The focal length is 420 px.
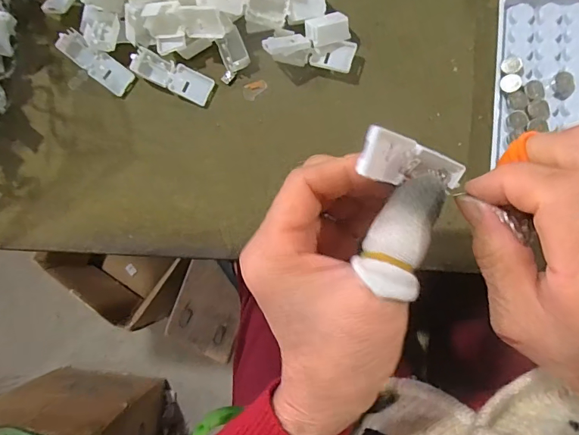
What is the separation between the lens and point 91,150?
30.5cm

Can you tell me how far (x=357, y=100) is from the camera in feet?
0.906

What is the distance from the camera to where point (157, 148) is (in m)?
0.296

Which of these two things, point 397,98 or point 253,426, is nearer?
point 253,426

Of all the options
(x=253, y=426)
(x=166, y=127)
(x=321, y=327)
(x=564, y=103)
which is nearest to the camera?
(x=321, y=327)

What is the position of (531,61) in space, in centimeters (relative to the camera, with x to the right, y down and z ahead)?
(14.8, -9.5, 25.7)

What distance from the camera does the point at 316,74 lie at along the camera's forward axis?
280 mm

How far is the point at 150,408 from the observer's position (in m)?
0.873

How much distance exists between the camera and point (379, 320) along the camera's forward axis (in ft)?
0.540

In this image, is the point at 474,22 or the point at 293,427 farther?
the point at 474,22

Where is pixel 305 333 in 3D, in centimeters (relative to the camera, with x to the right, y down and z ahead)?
(0.6, 4.7, 17.2)

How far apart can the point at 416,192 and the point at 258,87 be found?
0.156m

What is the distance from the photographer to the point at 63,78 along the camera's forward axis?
311 millimetres

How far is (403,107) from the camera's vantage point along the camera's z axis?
273 mm

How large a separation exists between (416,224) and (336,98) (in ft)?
0.450

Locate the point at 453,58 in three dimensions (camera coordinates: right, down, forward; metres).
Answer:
(0.104, -0.101, 0.268)

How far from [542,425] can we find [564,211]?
202 millimetres

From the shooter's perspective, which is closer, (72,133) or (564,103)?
(564,103)

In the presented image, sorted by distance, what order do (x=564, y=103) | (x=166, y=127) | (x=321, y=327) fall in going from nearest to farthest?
1. (x=321, y=327)
2. (x=564, y=103)
3. (x=166, y=127)

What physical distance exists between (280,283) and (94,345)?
3.482 feet

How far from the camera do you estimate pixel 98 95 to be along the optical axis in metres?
0.304

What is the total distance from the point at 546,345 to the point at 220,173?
20.5 centimetres

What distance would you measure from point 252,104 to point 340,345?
178 mm
